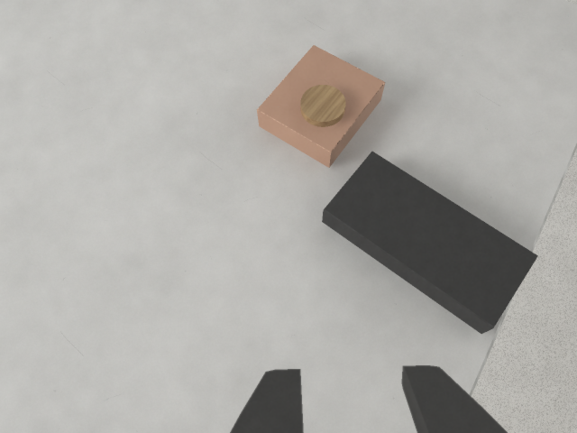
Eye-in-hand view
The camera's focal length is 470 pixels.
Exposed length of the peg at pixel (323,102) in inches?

0.3in

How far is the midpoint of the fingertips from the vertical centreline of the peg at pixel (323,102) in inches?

8.2in

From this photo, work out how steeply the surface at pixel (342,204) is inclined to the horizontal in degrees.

0 degrees

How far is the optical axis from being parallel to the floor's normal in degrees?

24 degrees

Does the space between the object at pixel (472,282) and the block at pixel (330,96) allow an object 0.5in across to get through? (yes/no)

yes

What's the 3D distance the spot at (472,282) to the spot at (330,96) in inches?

6.4in

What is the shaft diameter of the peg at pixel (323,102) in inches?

1.3in

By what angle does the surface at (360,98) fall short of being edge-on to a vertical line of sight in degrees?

90 degrees

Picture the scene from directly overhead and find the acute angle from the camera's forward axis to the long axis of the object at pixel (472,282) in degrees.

48 degrees

